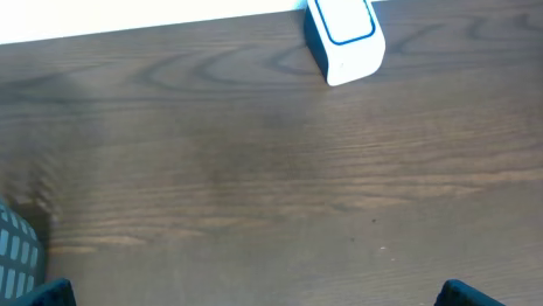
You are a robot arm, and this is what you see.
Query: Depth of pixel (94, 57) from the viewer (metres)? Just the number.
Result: 0.584
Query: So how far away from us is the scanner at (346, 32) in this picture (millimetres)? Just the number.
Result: 537
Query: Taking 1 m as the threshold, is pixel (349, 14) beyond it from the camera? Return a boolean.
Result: false
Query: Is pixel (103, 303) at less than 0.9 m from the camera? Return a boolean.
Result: true
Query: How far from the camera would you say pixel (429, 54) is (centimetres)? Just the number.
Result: 61.7
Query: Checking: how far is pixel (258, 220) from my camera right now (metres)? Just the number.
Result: 0.485
